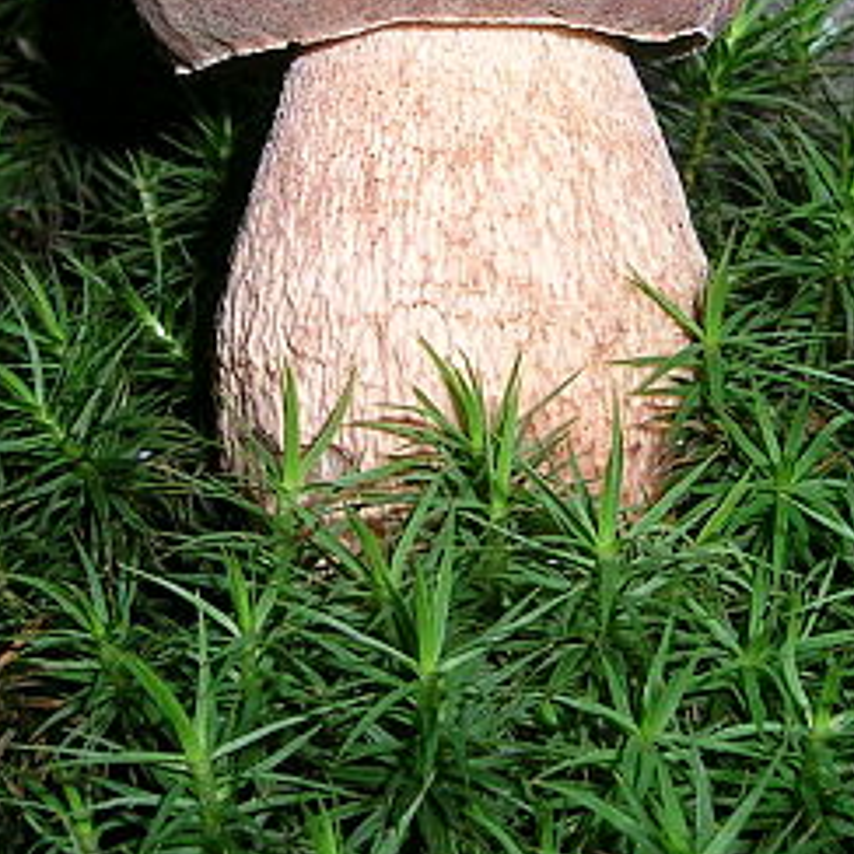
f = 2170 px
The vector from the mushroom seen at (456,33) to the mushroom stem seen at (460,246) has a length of 3 cm.
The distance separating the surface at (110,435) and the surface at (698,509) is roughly 8 cm.
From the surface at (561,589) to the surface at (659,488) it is 3 cm.
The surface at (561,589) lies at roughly 27 cm from the camera.
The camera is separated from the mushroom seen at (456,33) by 29 cm.
